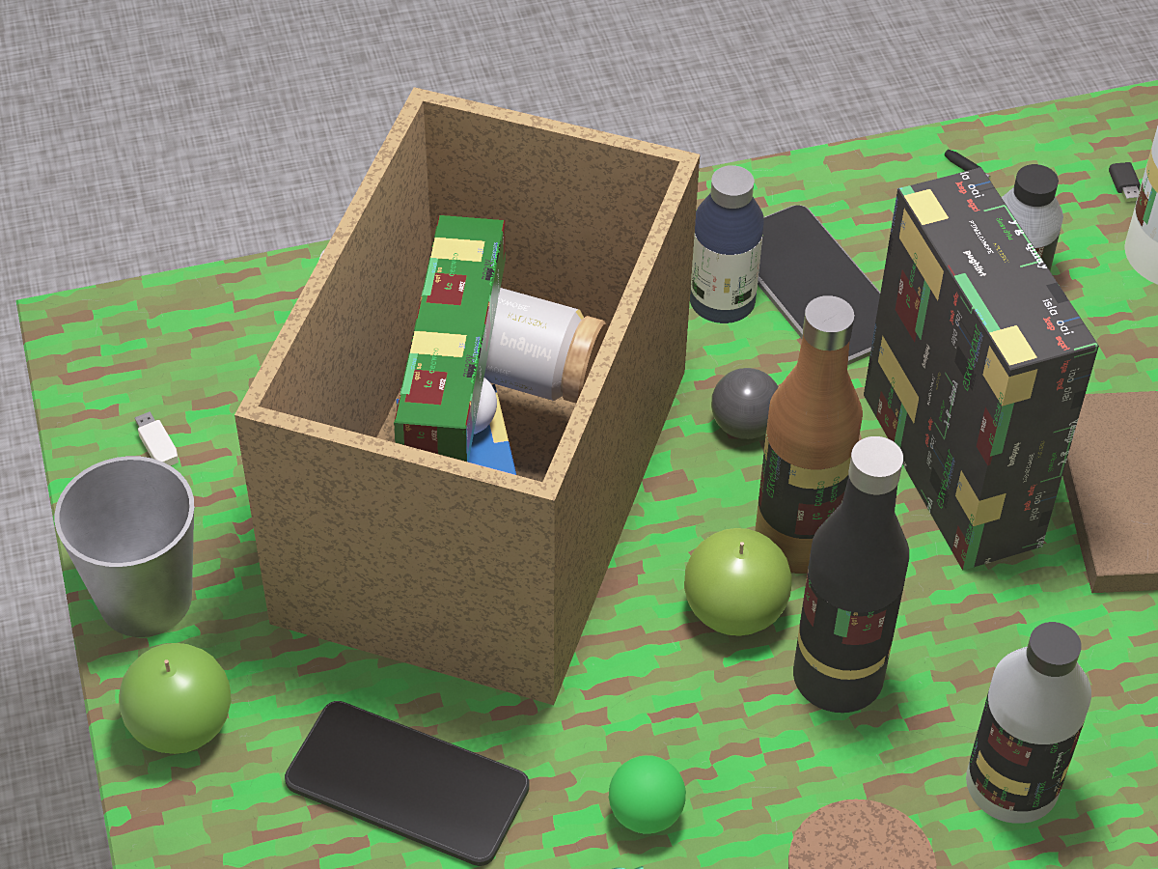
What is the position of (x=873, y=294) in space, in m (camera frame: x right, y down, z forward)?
(0.220, -0.104, 1.716)

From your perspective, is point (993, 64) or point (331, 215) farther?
point (993, 64)

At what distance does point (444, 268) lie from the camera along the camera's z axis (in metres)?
1.500

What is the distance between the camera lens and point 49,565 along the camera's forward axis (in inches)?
93.46

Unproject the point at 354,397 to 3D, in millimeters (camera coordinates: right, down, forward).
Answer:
(-152, -25, 1555)

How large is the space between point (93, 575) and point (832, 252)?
24.31 inches

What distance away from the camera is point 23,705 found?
226.8 centimetres

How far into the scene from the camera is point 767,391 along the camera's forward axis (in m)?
1.607

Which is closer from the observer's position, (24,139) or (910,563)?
(910,563)

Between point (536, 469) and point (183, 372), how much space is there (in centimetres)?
27.3

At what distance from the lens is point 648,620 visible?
1540 millimetres

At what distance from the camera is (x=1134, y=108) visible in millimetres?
1857

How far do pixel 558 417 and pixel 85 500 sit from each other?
1.130 ft

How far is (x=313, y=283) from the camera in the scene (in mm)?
1431

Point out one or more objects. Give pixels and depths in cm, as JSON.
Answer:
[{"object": "plug", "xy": [156, 439], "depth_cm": 162.1}, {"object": "cup", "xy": [130, 529], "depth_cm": 153.9}]

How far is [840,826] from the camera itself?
4.722 ft

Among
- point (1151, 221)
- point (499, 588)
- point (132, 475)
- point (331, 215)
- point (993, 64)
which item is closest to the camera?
point (499, 588)

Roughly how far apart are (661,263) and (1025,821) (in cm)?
42.0
